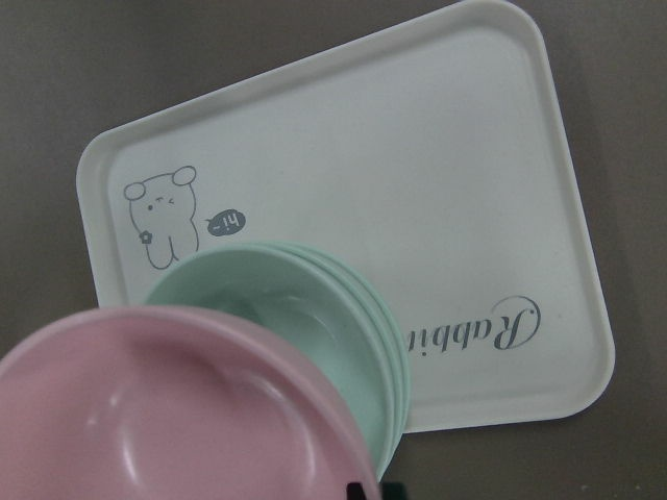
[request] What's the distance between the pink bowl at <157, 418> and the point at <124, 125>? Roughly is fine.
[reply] 8 inches.
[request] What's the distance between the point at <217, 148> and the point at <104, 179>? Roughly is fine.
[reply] 4 inches.
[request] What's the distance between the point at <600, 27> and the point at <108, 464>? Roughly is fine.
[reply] 12 inches.
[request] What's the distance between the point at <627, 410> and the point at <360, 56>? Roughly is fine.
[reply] 9 inches.
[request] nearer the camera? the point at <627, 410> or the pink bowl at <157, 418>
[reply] The pink bowl at <157, 418>.
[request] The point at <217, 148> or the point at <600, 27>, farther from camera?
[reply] The point at <217, 148>.
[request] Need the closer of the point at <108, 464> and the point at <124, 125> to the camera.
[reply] The point at <108, 464>.
